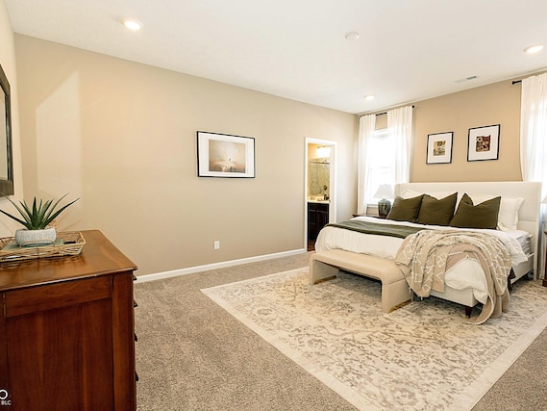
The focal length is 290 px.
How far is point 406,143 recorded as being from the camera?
5.13 m

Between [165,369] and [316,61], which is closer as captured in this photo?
[165,369]

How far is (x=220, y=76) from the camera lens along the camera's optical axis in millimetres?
4060

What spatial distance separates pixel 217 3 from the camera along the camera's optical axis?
2.45 meters

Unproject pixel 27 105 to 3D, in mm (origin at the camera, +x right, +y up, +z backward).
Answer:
(-2464, 1003, -3034)

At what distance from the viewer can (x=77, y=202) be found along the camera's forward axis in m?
3.34

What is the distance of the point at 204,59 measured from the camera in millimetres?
3520

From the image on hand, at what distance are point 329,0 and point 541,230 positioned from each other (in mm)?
3843

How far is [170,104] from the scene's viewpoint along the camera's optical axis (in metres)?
3.88

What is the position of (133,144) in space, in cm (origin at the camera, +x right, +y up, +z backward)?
(-171, 74, -364)

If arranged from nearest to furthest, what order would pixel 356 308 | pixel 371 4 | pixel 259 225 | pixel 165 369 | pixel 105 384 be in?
pixel 105 384 < pixel 165 369 < pixel 371 4 < pixel 356 308 < pixel 259 225

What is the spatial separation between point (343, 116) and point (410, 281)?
3.91 metres

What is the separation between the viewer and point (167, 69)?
151 inches

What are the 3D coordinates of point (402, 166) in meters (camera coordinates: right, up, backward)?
(2.33, 0.69, -5.20)

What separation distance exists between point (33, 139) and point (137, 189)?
1097mm

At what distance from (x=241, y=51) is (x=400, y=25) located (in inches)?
65.2

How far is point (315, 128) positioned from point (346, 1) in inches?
121

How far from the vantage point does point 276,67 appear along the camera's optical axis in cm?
373

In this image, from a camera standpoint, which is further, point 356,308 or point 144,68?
point 144,68

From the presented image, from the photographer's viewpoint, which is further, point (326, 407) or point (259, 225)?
point (259, 225)

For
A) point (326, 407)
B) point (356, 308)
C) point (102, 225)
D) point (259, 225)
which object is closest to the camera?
point (326, 407)

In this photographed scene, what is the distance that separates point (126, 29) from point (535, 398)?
4255mm

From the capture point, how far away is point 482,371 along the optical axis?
74.9 inches
